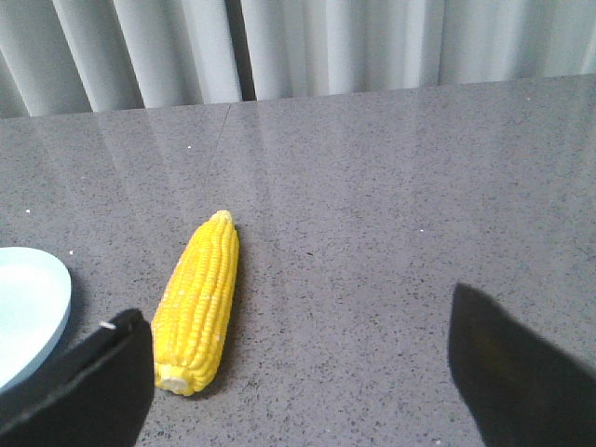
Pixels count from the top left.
How wide does the hand have to open to take the corn (mm)?
Roughly 49 mm.

